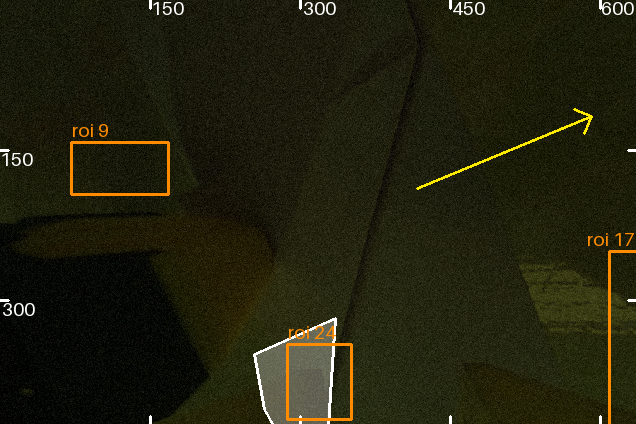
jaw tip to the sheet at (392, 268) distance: 1.8 inches
